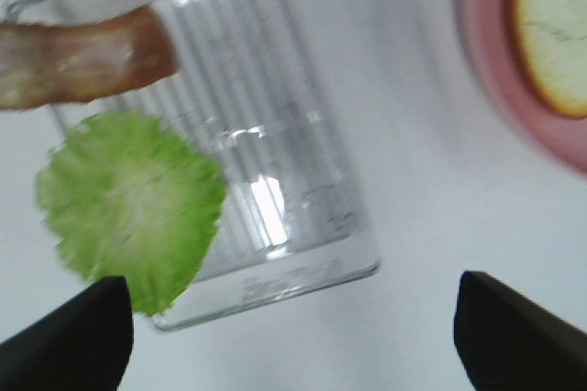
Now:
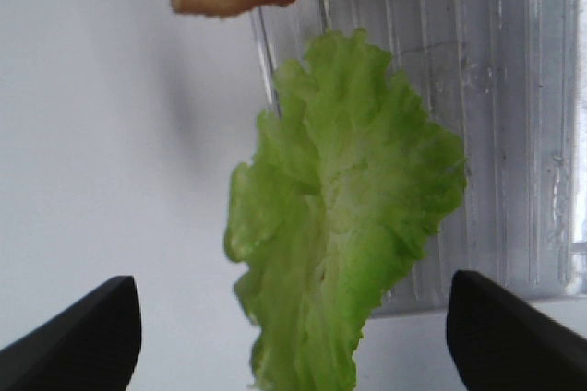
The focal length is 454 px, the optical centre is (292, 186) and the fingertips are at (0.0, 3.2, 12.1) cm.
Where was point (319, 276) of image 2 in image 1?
[125, 236]
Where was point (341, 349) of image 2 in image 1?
[155, 282]
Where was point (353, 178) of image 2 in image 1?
[150, 187]
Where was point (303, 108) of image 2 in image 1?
[93, 147]
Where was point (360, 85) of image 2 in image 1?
[142, 136]
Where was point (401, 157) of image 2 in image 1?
[184, 174]
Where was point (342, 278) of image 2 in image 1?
[155, 246]
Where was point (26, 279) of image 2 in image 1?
out of view
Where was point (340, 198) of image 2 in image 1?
[142, 198]
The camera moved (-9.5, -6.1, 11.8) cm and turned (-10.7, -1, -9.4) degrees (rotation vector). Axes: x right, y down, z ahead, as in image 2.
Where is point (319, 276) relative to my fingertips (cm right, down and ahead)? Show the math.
In image 1: (125, 236)
Lens distortion: small
With the camera's turn undone = (125, 236) rotated by (10.7, 1, 9.4) degrees = (135, 124)
Disparity in x = 135 - 319 = -184 px
Pixels from centre = 135 - 292 = -157 px
Depth = (focal length · move right - pixels from centre · move ahead) / disparity = (454 · (-9.5) - (-157) · 11.8) / (-184) = (-4313 - (-1852.6)) / (-184) = -2460.4 / (-184) = 13.4 cm
Right of the camera = (x - centre x) · depth / focal length = (319 - 292) · 13.4 / 454 = 0.8 cm
Down from the camera = (y - centre y) · depth / focal length = (276 - 186) · 13.4 / 454 = 2.7 cm
Offset = (right, down, depth) - fingertips = (0.8, 2.7, 13.4) - (0.0, 3.2, 12.1) = (0.8, -0.5, 1.3) cm
Would the fingertips close on that exact spot? maybe
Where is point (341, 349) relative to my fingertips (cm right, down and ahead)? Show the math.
In image 1: (155, 282)
Lens distortion: small
With the camera's turn undone = (155, 282) rotated by (10.7, 1, 9.4) degrees = (159, 174)
Disparity in x = 159 - 341 = -182 px
Pixels from centre = 159 - 292 = -133 px
Depth = (focal length · move right - pixels from centre · move ahead) / disparity = (454 · (-9.5) - (-133) · 11.8) / (-182) = (-4313 - (-1569.4)) / (-182) = -2743.6 / (-182) = 15.1 cm
Right of the camera = (x - centre x) · depth / focal length = (341 - 292) · 15.1 / 454 = 1.6 cm
Down from the camera = (y - centre y) · depth / focal length = (349 - 186) · 15.1 / 454 = 5.4 cm
Offset = (right, down, depth) - fingertips = (1.6, 5.4, 15.1) - (0.0, 3.2, 12.1) = (1.6, 2.2, 3.0) cm
Would the fingertips close on that exact spot? no
